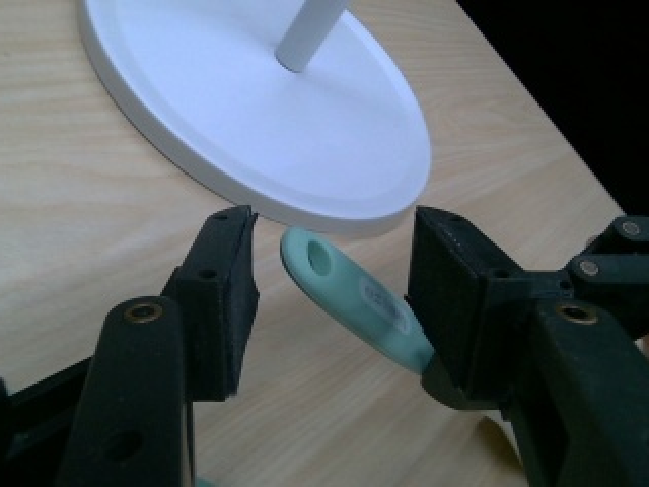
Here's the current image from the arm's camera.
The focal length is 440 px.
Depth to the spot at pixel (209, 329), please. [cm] roughly 8 cm
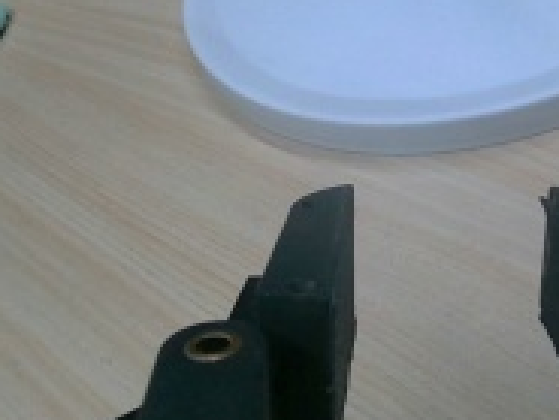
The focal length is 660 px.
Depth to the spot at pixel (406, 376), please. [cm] roughly 15 cm
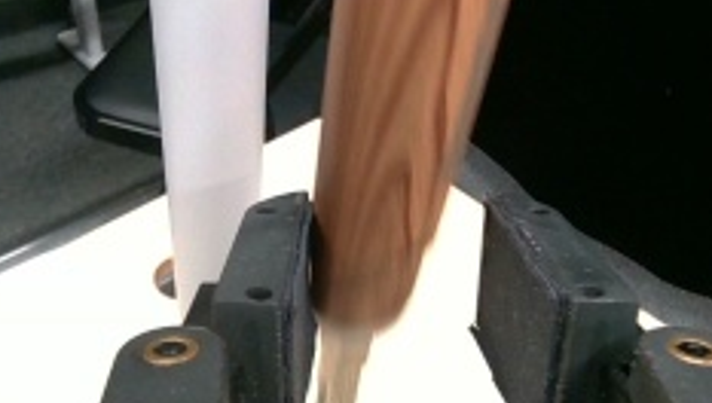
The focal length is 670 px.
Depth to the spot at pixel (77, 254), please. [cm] roughly 50 cm
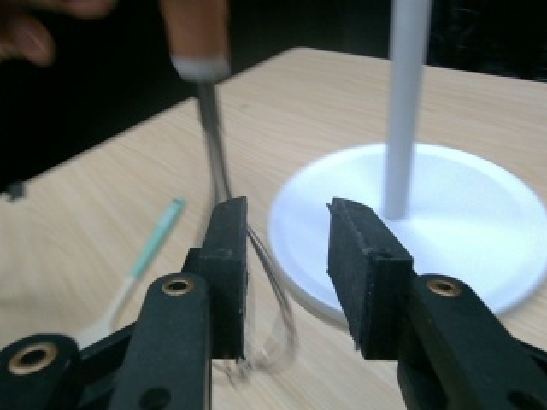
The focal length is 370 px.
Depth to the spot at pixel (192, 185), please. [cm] roughly 41 cm
